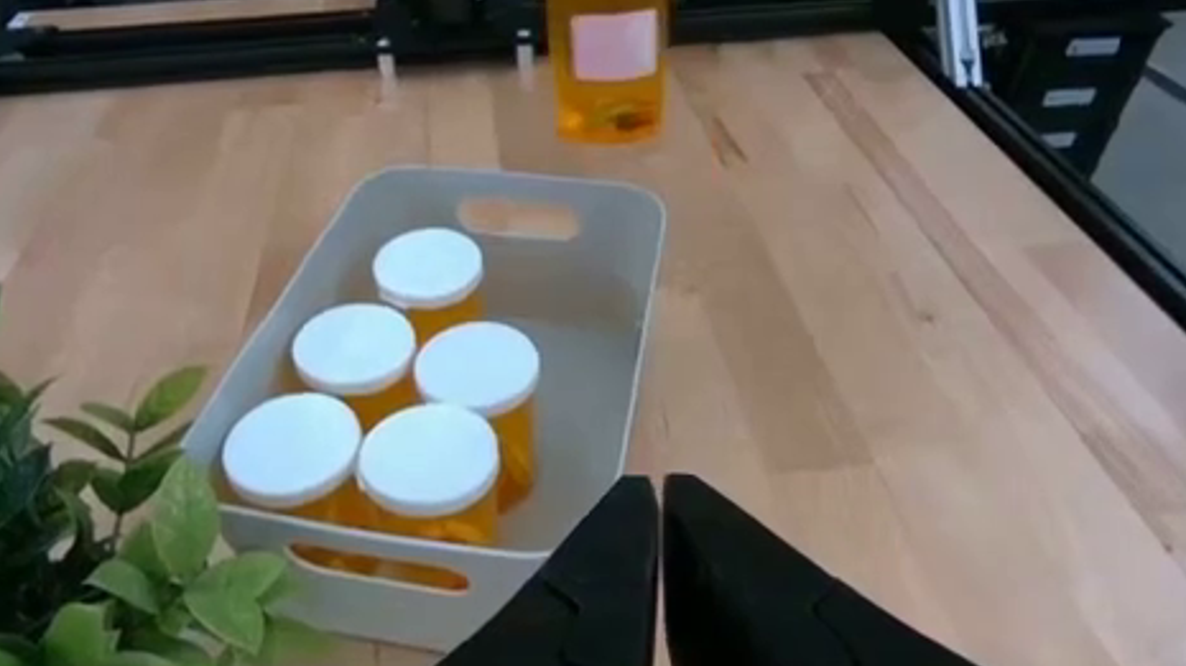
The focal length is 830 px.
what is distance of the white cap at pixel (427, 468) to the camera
9.7 inches.

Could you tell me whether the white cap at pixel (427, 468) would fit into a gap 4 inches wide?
Yes.

